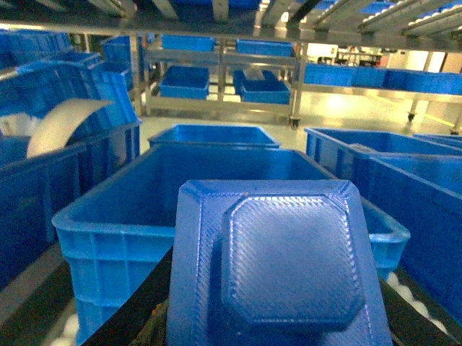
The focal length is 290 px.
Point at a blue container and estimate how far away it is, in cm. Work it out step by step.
Position in the image: (260, 277)
Endpoints: (172, 263), (373, 263)
Apparent span = 373 - 172 = 201 px
Actual span ≈ 4.4 cm
Distance from the camera = focal length * actual span / apparent span = 290 * 4.4 / 201 = 6.3 cm
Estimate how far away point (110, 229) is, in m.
0.232
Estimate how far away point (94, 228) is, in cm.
23.2
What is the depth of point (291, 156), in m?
0.652
